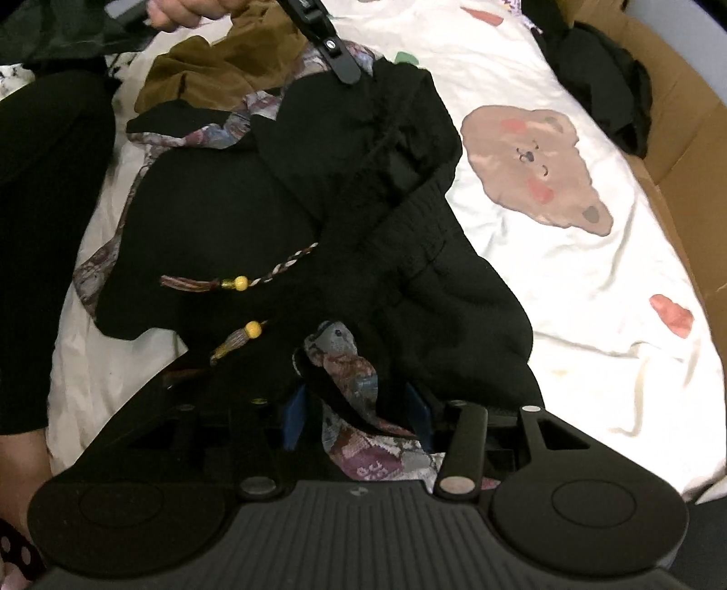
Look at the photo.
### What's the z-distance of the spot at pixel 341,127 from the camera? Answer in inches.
8.4 inches from the camera.

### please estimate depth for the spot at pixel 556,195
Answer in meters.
Somewhere near 0.314 meters.

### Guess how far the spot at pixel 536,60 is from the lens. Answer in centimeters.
It's roughly 41.3 centimeters from the lens.

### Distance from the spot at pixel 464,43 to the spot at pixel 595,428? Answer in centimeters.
I'd say 57.5 centimeters.

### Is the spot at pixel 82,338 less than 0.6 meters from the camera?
yes

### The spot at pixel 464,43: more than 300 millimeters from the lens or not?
yes

